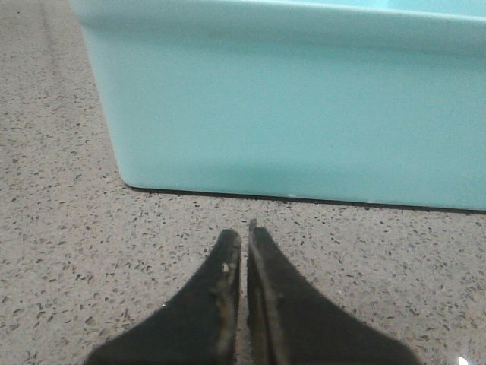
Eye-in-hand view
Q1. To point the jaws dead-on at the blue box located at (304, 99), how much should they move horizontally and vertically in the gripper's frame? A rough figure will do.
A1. right by 3 centimeters, then up by 4 centimeters

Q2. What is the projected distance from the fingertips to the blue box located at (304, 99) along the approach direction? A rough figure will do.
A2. about 6 centimeters

